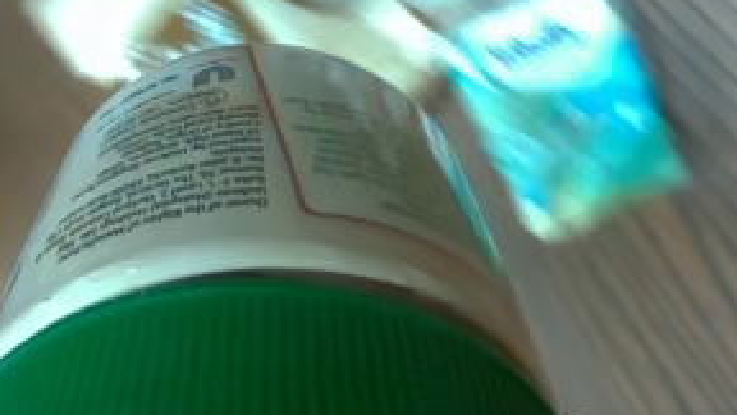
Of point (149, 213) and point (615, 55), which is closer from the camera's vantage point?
point (149, 213)

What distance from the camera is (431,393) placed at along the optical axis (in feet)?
0.246

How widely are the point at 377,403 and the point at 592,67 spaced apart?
20.7 cm

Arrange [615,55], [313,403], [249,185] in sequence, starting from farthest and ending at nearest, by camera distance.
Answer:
[615,55] > [249,185] > [313,403]

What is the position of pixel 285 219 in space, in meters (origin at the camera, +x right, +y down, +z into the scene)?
(-0.009, 0.001, 0.085)

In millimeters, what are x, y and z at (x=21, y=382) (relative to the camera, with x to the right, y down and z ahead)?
(-32, 16, 74)

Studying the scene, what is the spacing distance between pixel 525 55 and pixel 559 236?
7.4cm

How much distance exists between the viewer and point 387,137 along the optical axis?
0.356 feet

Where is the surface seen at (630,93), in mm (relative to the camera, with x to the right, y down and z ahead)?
(78, -35, 257)

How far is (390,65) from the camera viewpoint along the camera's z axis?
28.7 centimetres

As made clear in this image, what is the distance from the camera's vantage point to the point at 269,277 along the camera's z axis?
0.257ft

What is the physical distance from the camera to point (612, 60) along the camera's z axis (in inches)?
10.12

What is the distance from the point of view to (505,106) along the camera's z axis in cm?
26.4

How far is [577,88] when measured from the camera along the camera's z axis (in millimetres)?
259

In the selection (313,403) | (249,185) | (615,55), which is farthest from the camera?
(615,55)

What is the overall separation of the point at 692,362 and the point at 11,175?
0.312 m

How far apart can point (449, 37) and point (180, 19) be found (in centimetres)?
9.9

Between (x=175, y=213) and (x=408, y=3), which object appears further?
(x=408, y=3)

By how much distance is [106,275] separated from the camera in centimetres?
8.1

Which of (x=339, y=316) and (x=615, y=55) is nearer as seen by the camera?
(x=339, y=316)

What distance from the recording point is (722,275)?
0.284 m

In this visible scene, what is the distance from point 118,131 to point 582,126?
0.597 feet
